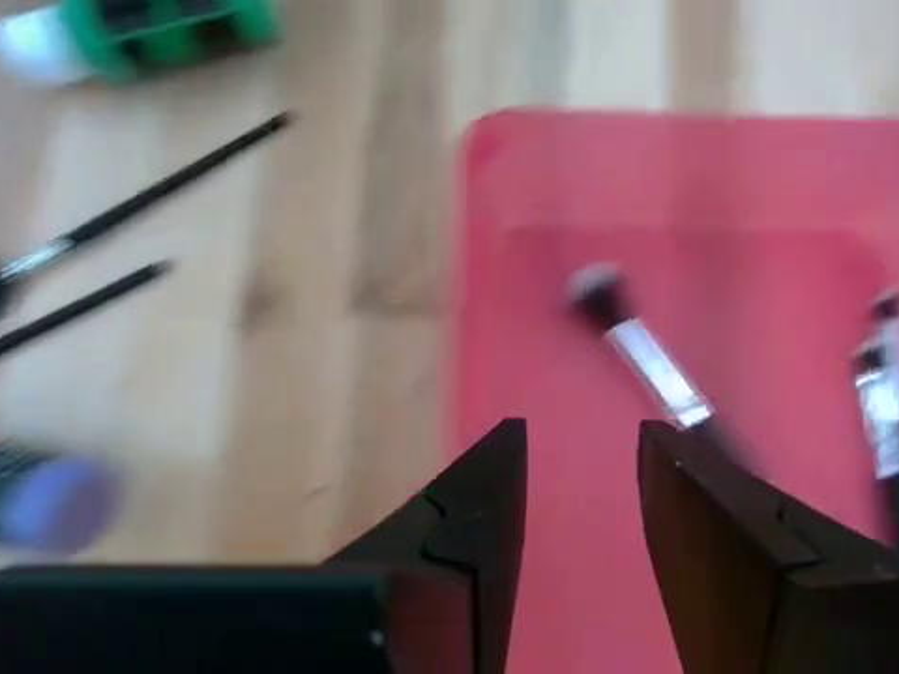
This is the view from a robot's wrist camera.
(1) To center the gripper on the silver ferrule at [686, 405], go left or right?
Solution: right
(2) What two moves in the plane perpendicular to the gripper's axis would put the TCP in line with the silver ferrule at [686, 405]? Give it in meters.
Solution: right: 0.048 meters / down: 0.047 meters
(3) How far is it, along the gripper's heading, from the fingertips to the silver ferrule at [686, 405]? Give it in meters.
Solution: 0.108 meters
